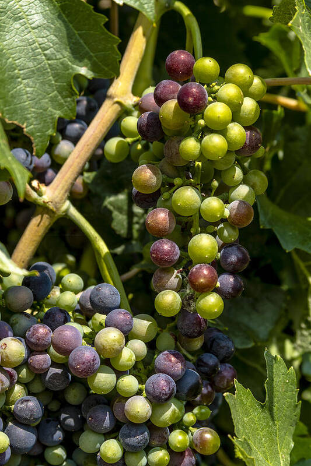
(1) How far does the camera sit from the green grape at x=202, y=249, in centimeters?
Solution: Looks like 31.5 centimeters.
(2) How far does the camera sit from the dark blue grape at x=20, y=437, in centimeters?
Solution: Looks like 32.3 centimeters.
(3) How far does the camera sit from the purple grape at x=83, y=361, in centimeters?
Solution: Looks like 31.4 centimeters.
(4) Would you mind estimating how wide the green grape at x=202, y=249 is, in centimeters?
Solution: I'd put it at 1.2 centimeters.
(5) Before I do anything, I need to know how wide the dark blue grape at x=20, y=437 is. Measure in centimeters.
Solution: 1.4 centimeters
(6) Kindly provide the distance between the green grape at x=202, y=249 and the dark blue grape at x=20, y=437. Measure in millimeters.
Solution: About 104 millimeters, straight-line.
